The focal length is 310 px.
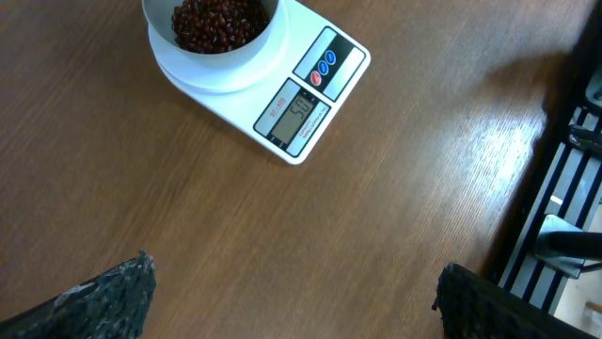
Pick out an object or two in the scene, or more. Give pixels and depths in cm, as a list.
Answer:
- soft sheen (499, 141): 34.0 cm

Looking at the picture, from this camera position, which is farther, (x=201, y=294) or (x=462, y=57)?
(x=462, y=57)

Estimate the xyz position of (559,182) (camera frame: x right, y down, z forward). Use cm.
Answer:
(27.1, 1.3, 31.8)

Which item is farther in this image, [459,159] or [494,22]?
[494,22]

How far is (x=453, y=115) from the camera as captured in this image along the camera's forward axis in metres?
0.34

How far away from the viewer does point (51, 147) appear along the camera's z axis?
323 millimetres

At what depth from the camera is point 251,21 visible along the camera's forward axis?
0.991 ft

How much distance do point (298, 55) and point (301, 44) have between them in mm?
12

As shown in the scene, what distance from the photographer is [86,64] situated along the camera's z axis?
1.115 ft

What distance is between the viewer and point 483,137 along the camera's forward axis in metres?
0.34

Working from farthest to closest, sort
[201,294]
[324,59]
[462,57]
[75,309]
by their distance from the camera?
[462,57]
[324,59]
[201,294]
[75,309]

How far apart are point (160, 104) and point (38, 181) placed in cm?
14.8

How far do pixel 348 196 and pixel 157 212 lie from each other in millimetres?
199

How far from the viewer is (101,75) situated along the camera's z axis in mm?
338

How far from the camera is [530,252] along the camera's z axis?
304mm

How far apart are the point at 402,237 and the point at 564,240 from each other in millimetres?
151

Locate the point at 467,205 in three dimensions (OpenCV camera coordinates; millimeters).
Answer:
(179, 38, 327)

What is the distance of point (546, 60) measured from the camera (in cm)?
35.9
